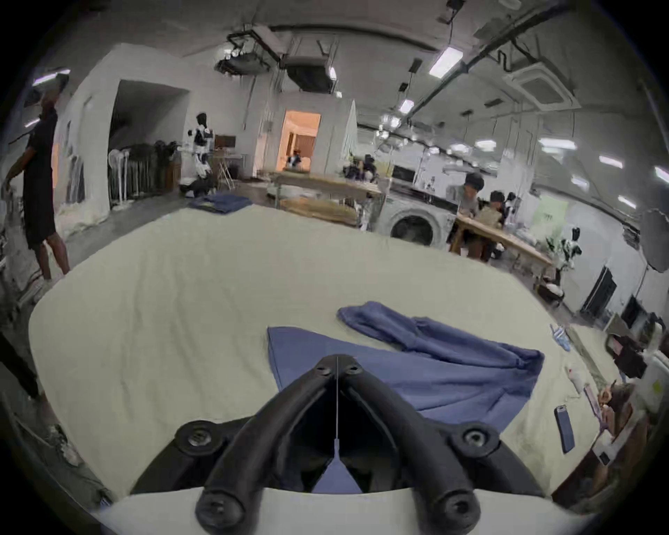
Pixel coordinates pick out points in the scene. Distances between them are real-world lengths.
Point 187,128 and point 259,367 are two hundred five inches apart.
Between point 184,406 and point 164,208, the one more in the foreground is point 184,406.
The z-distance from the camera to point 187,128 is one hundred twelve inches.
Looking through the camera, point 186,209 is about twenty-nine inches away.
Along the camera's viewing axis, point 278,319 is fourteen inches out.
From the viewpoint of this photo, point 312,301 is seventeen inches away.
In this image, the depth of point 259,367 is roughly ten inches.
